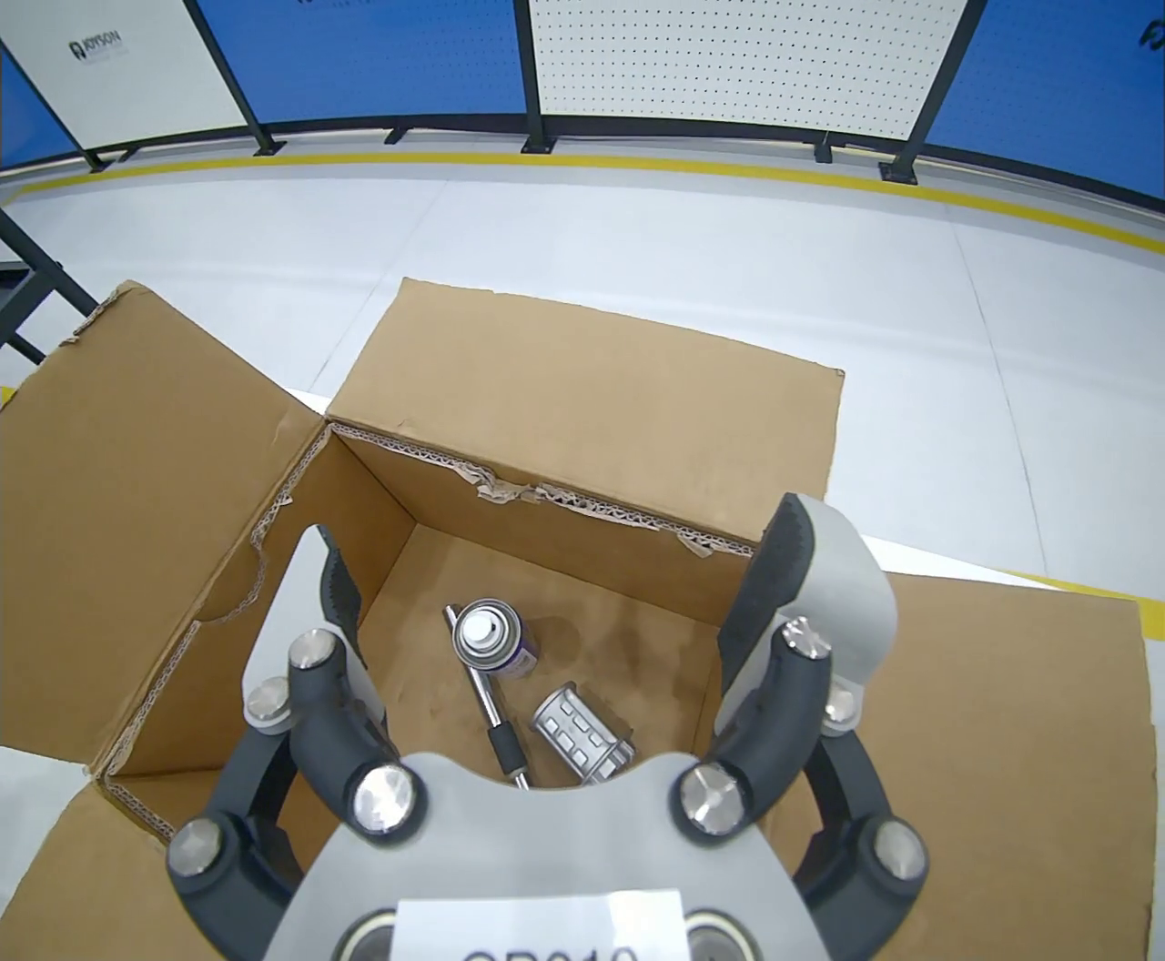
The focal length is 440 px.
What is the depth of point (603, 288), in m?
1.422
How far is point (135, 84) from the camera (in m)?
1.836
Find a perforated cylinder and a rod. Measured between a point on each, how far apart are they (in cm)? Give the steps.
Perforated cylinder: at (583, 733), depth ≈ 28.3 cm
Rod: at (491, 706), depth ≈ 31.2 cm
Difference in the image plane ≈ 6.4 cm
Depth difference = 31.2 − 28.3 = 2.9 cm
Distance = √(difference in the image plane² + depth difference²) = √(6.4² + 2.9²) = 7.0 cm
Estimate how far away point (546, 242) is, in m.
1.547
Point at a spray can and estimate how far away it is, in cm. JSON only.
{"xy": [491, 636], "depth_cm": 25.7}
